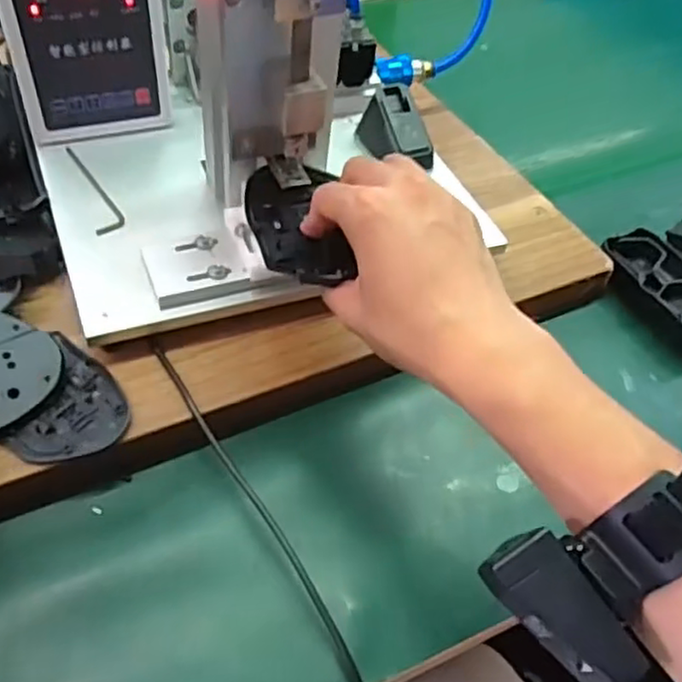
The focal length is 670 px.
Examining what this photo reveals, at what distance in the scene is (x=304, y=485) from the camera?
451 mm

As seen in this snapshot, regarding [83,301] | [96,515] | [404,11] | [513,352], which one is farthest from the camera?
[404,11]

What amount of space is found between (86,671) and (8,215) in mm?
317

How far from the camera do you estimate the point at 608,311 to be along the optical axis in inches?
21.18

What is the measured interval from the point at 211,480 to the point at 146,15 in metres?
0.335

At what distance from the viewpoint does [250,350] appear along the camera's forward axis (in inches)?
17.38

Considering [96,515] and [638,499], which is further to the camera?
[96,515]

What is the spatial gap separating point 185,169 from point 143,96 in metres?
0.067

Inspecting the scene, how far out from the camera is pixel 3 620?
0.327m

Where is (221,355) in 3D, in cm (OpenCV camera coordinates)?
(-8.0, 1.1, 43.6)

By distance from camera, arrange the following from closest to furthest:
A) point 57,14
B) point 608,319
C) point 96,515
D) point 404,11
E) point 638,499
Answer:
point 638,499
point 96,515
point 57,14
point 608,319
point 404,11

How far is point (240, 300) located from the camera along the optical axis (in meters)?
0.445

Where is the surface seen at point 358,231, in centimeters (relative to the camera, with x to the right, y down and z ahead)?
(0.7, -5.2, 34.4)

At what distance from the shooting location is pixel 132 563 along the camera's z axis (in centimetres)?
36.5

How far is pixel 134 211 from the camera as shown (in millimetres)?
490

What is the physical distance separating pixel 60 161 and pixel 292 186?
0.660 ft

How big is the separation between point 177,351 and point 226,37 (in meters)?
0.184

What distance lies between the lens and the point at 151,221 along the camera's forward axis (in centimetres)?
48.4

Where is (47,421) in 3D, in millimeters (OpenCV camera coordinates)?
(-176, 49, 382)

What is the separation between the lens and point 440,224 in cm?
33.8

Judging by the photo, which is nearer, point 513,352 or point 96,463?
point 513,352

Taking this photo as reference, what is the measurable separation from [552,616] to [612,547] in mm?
38

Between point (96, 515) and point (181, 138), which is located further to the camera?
point (181, 138)
